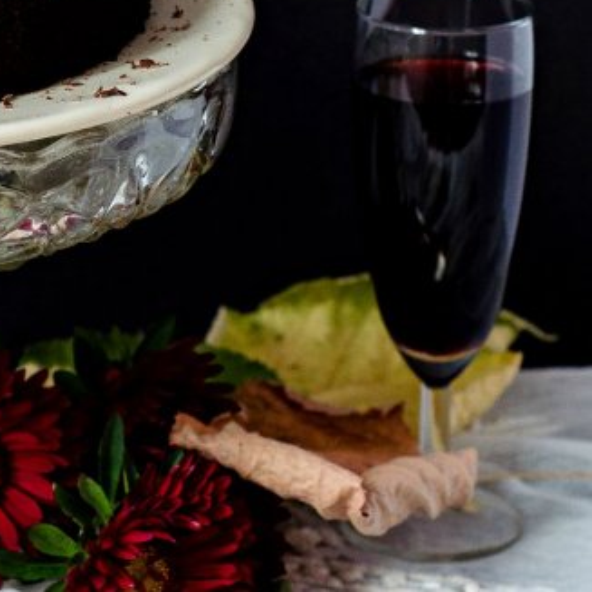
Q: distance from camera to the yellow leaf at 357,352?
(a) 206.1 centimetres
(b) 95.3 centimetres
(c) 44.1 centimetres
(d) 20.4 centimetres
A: (b)
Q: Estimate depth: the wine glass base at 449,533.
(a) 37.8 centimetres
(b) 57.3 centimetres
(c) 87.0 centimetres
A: (c)
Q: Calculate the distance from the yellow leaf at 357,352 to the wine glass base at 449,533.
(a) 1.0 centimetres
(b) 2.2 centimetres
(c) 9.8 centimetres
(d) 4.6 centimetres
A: (c)
